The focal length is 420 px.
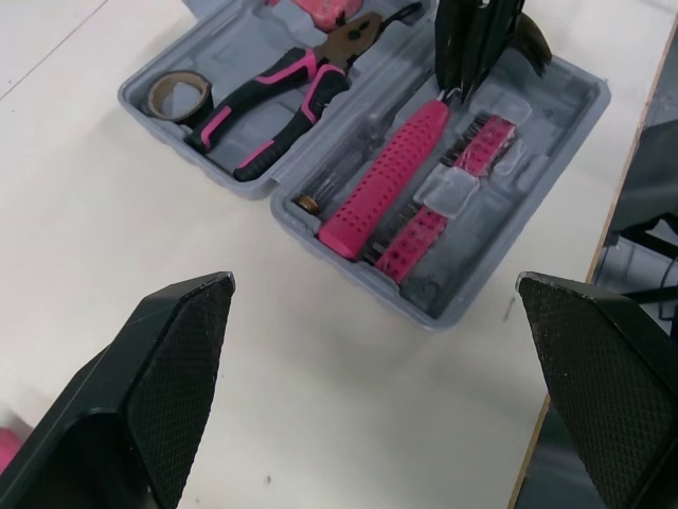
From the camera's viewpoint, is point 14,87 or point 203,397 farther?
point 14,87

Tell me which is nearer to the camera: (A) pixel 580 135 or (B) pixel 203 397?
(B) pixel 203 397

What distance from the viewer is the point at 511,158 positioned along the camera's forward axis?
0.811ft

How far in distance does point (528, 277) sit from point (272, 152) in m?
0.180

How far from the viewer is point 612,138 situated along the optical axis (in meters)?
0.269

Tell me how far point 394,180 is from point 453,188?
0.034 meters

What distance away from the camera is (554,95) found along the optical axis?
267 mm

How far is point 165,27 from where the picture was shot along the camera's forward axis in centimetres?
30.9

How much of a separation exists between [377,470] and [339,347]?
0.200ft

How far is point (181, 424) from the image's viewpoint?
7.0 centimetres

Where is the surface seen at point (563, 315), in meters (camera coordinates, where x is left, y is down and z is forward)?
(-0.046, 0.013, 0.085)

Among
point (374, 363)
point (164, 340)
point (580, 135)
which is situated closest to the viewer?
point (164, 340)

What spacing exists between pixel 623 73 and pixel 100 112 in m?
0.362

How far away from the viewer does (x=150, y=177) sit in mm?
257

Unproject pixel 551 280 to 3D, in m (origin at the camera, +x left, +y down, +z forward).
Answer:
(-0.048, 0.006, 0.094)

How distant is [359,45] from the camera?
27.9 cm

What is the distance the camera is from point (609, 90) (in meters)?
0.284

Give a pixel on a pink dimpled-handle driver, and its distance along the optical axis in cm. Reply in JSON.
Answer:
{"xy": [387, 175], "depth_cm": 23.7}

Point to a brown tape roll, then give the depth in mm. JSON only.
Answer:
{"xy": [175, 108], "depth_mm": 266}
